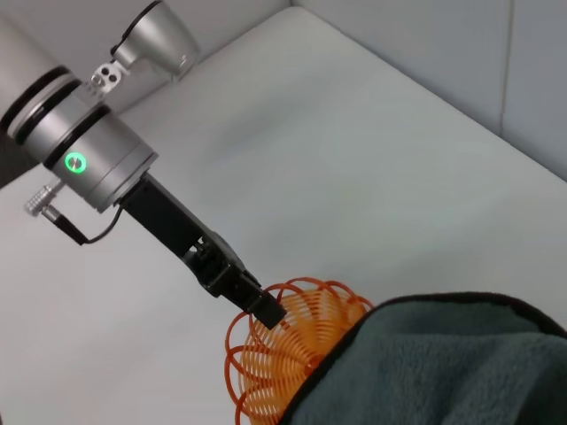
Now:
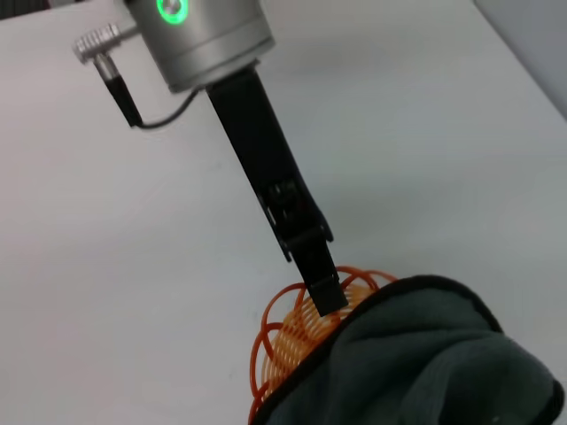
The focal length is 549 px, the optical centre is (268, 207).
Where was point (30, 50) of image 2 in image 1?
[21, 206]
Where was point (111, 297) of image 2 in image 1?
[139, 377]
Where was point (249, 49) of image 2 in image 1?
[139, 165]
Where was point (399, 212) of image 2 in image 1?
[344, 227]
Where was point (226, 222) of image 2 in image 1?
hidden
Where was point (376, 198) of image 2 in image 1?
[322, 222]
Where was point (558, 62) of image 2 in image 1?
[433, 59]
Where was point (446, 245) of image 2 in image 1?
[390, 239]
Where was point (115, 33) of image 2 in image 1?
[49, 190]
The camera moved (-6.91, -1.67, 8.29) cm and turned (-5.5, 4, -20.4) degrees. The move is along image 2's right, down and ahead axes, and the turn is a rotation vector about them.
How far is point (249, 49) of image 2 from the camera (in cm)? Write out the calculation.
In image 1: (139, 165)
Lens distortion: small
With the camera's turn undone = (139, 165) rotated by (5.5, -4, 20.4) degrees = (129, 60)
Parallax in x = 129 - 249 = -120 px
Pixels from centre = 129 - 268 = -139 px
Depth = (focal length × move right - pixels from centre × move ahead) / parallax = (549 × (-6.91) - (-139) × 8.29) / (-120) = (-3793.59 - (-1152.31)) / (-120) = -2641.28 / (-120) = 22.0 cm
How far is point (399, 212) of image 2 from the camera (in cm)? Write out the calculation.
In image 1: (344, 227)
Lens distortion: small
With the camera's turn undone = (344, 227) rotated by (5.5, -4, 20.4) degrees = (304, 194)
Parallax in x = 304 - 399 = -95 px
Pixels from centre = 304 - 268 = 36 px
Depth = (focal length × move right - pixels from centre × move ahead) / parallax = (549 × (-6.91) - 36 × 8.29) / (-95) = (-3793.59 - 298.44) / (-95) = -4092.03 / (-95) = 43.1 cm
